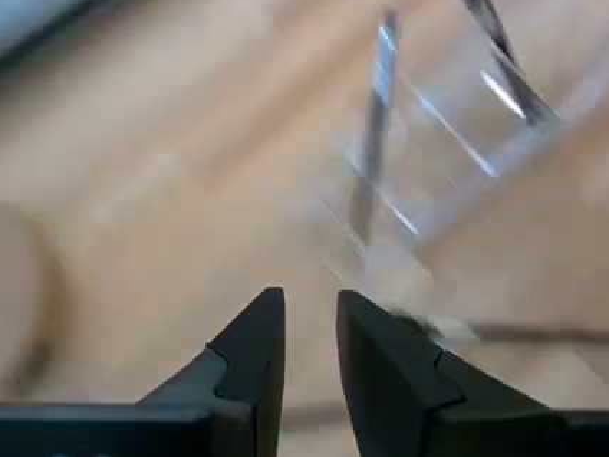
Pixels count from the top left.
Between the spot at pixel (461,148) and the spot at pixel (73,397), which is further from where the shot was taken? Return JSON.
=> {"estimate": "spot at pixel (461,148)"}
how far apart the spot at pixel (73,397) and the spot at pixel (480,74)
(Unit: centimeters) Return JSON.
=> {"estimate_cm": 30.2}
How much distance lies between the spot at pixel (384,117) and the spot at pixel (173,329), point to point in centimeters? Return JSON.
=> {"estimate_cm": 17.5}
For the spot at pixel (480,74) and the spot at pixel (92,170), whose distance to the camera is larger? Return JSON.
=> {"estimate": "spot at pixel (480,74)"}
